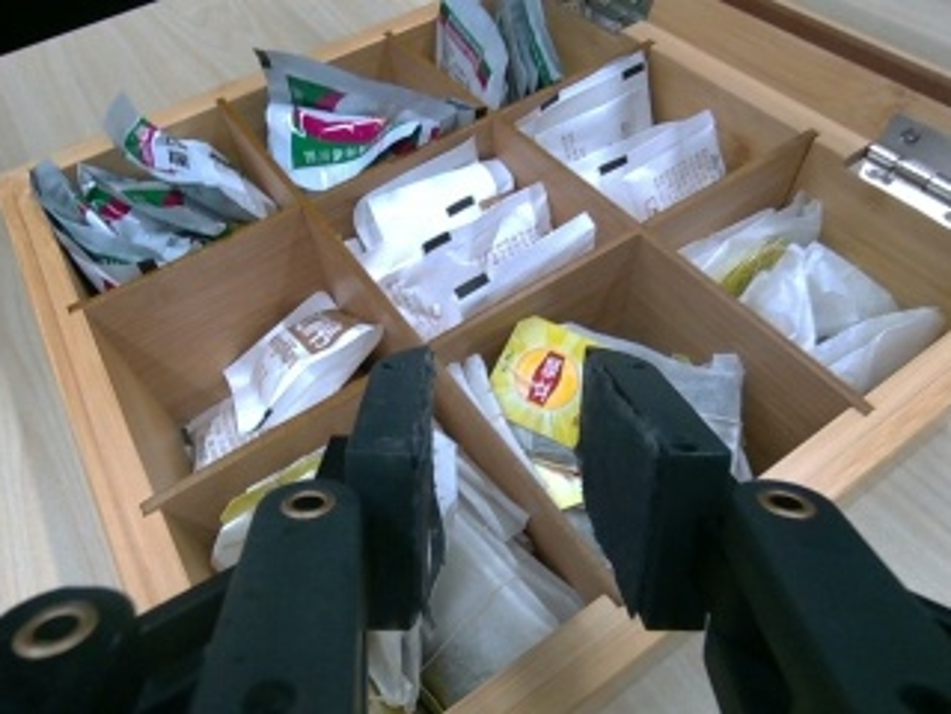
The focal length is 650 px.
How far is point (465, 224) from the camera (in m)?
0.20
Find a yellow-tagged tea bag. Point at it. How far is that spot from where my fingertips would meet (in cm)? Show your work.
Where the fingertips would meet: at (501, 394), depth ~ 11.2 cm
Yellow-tagged tea bag: at (536, 376), depth ~ 16.4 cm
Ahead = object depth - fingertip depth = 16.4 - 11.2 = 5.2 cm
Right of the fingertips ~ 1.3 cm
Down from the fingertips ~ -0.1 cm
Distance = sqrt(ahead**2 + right**2 + down**2) = sqrt(5.2**2 + 1.3**2 + (-0.1)**2) = 5.4 cm
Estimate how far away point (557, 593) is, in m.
0.14
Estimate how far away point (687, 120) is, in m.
0.21
